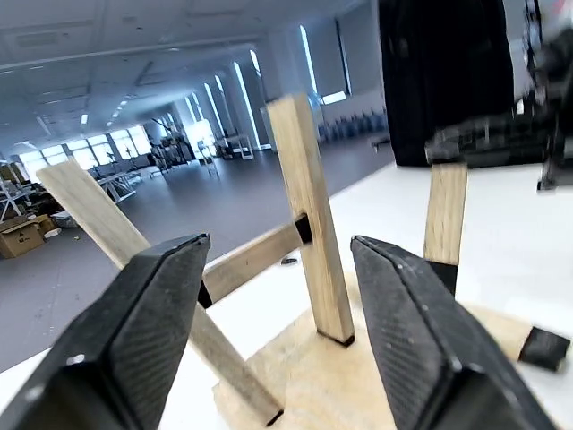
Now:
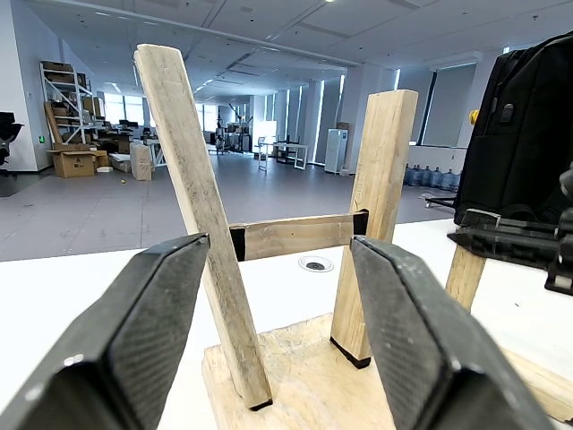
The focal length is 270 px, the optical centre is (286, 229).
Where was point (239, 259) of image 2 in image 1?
[207, 307]
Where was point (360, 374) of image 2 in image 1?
[349, 352]
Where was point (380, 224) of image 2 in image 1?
[318, 221]
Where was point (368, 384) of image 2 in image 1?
[357, 358]
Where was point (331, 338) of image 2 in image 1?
[317, 329]
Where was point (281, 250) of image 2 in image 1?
[242, 280]
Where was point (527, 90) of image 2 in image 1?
[417, 25]
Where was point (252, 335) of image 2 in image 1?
[244, 366]
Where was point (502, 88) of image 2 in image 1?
[393, 29]
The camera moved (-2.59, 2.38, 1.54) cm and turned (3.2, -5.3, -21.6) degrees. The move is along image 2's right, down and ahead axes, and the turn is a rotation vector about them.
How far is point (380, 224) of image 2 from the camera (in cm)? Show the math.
Same point in image 1: (318, 221)
Lens distortion: small
With the camera's turn undone = (318, 221) rotated by (-3.2, 5.3, 21.6) degrees = (341, 253)
Disparity in x = 341 - 380 = -39 px
Pixels from centre = 341 - 286 = 55 px
Depth = (focal length * move right - pixels from centre * move ahead) / disparity = (270 * (-2.59) - 55 * 1.54) / (-39) = (-699.3 - 84.7) / (-39) = -784 / (-39) = 20.1 cm
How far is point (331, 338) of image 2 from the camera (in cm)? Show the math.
Same point in image 1: (317, 329)
Lens distortion: small
With the camera's turn undone = (317, 329) rotated by (-3.2, 5.3, 21.6) degrees = (300, 356)
Disparity in x = 300 - 331 = -31 px
Pixels from centre = 300 - 286 = 14 px
Depth = (focal length * move right - pixels from centre * move ahead) / disparity = (270 * (-2.59) - 14 * 1.54) / (-31) = (-699.3 - 21.56) / (-31) = -720.86 / (-31) = 23.3 cm
